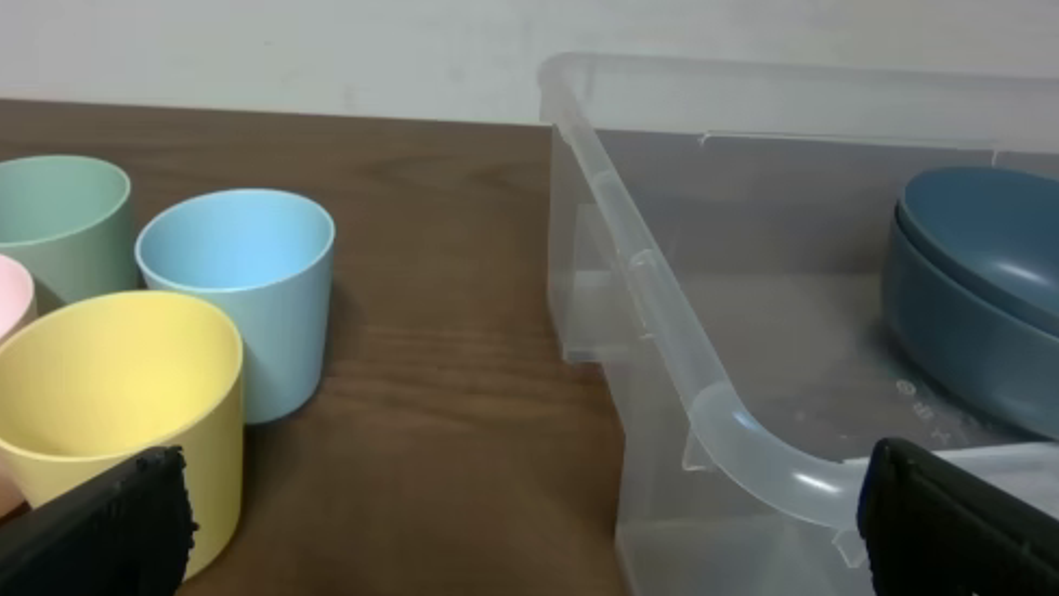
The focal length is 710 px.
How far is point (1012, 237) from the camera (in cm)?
39.7
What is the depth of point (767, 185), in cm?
41.1
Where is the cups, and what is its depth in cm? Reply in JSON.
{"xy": [139, 360], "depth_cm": 25.9}
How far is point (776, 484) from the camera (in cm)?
14.5
